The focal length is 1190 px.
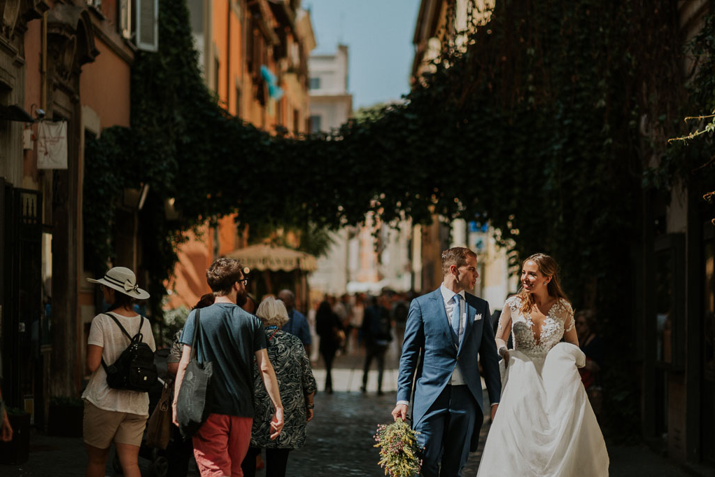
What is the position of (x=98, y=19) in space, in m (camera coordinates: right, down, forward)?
(-3.44, -2.91, 15.86)

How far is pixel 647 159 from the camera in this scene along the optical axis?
13706 mm

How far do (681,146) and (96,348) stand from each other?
19.0ft

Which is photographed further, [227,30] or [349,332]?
[349,332]

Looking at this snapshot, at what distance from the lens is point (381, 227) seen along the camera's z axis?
18.7m

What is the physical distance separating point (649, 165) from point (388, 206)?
187 inches

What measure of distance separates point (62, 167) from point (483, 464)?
7242 mm

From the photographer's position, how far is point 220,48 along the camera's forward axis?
2855 centimetres

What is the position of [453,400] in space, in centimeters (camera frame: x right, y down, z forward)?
(62, 104, 768)

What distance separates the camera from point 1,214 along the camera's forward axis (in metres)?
11.6

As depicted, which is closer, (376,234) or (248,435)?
(248,435)

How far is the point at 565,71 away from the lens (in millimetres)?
14078

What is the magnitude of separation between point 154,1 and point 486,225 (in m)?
6.11

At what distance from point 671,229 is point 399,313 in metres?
18.5

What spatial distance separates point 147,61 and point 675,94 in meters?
9.01

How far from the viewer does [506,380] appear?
7.97 m

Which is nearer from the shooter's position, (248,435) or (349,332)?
(248,435)

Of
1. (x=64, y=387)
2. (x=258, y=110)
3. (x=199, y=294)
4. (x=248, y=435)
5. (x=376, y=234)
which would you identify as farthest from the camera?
(x=258, y=110)

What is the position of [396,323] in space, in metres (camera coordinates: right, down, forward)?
(1.04, 2.26, 31.76)

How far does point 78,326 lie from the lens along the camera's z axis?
601 inches

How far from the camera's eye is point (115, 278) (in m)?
7.69

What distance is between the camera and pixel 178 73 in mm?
18193

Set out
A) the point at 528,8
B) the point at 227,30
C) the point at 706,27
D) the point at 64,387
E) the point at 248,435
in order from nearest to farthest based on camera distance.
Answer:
the point at 248,435, the point at 706,27, the point at 528,8, the point at 64,387, the point at 227,30
